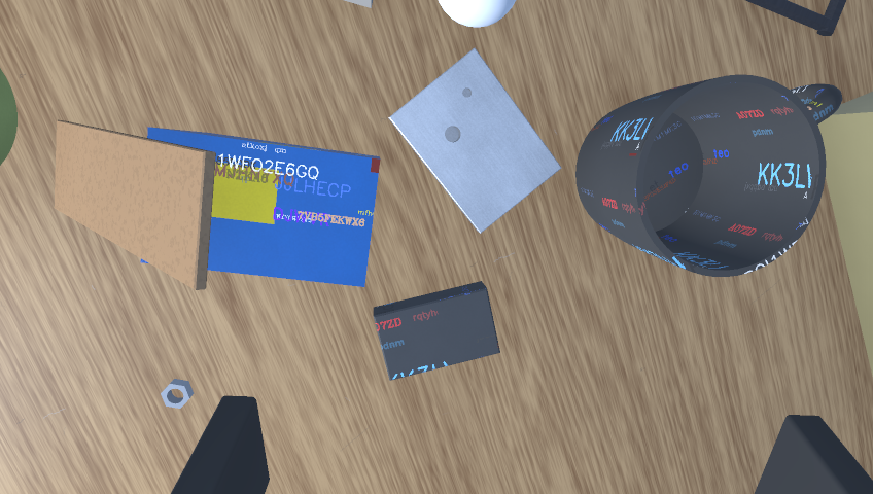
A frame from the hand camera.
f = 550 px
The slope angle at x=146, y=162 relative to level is 48 deg.
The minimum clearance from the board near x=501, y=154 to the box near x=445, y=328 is 27 mm.
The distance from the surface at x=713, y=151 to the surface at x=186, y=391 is 304 mm.
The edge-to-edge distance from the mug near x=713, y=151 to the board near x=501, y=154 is 10 mm.
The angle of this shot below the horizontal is 78 deg.
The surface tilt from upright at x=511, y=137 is 90 deg.
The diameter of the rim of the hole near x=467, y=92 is 5 mm.
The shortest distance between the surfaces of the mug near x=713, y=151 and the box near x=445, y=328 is 67 mm.
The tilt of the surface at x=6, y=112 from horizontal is 86 deg.
